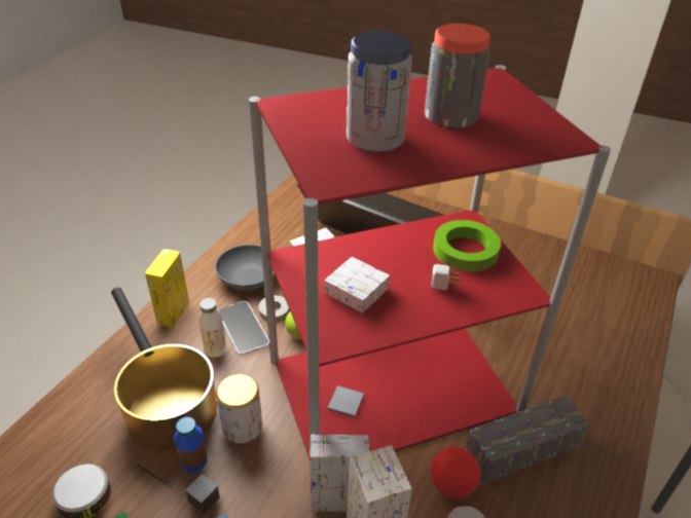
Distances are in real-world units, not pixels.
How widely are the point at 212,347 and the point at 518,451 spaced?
62.2cm

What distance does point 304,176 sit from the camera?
2.558ft

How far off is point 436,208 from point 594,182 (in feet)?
2.845

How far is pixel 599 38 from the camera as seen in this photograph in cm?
252.1

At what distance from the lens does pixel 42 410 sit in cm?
120.7

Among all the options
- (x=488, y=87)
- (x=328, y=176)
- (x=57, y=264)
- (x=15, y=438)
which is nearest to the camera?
(x=328, y=176)

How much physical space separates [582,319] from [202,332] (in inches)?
32.64

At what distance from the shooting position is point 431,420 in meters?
1.195

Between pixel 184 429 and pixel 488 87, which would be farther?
pixel 184 429

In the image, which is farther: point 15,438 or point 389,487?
point 15,438

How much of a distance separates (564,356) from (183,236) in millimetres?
1962

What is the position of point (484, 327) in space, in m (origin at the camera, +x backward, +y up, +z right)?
(-1.393, -0.150, 0.306)

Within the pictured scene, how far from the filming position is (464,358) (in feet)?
4.316

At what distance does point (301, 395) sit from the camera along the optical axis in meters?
1.236

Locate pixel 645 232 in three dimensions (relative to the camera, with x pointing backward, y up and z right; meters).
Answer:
(-1.524, 0.063, 0.724)

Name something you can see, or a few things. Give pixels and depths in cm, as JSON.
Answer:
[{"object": "pot", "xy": [162, 386], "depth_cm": 124.8}, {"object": "bowl", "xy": [241, 267], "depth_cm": 152.2}, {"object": "bottle", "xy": [190, 445], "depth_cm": 106.6}]

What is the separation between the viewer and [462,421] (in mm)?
1195

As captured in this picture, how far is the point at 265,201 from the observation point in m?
1.045
